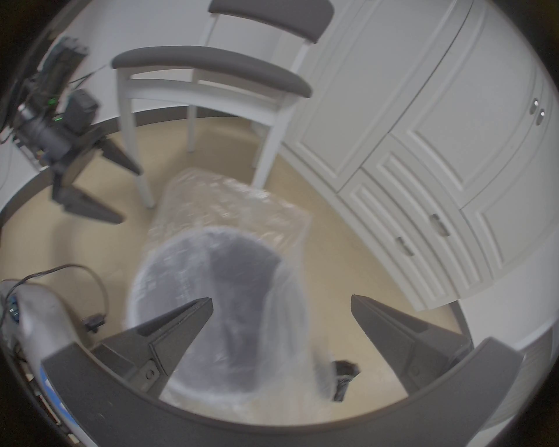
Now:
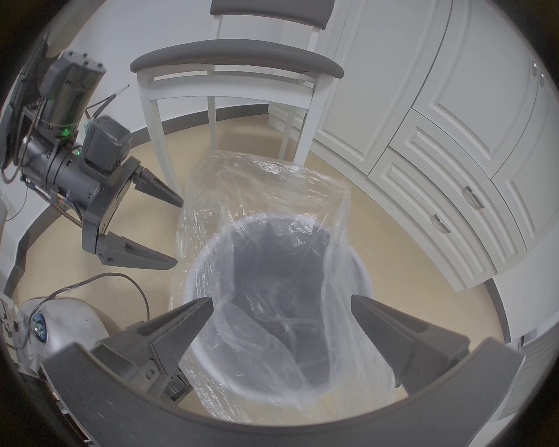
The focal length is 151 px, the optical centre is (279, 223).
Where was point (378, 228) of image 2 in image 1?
[341, 245]
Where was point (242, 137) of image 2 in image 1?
[221, 138]
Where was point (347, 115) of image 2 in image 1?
[326, 131]
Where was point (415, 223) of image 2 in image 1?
[378, 243]
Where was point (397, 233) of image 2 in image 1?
[359, 250]
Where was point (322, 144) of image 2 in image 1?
[297, 156]
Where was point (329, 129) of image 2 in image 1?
[307, 142]
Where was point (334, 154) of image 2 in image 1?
[308, 167]
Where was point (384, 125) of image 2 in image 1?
[359, 146]
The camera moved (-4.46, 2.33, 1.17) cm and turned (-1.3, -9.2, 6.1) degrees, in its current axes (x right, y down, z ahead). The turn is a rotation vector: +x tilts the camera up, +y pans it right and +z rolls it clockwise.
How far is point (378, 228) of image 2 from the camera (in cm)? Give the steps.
Match in image 1: (341, 245)
Lens distortion: too large to triangulate
Estimated depth ≈ 58.0 cm
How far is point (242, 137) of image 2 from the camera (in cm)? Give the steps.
Match in image 1: (221, 138)
Lens distortion: too large to triangulate
Estimated depth ≈ 80.5 cm
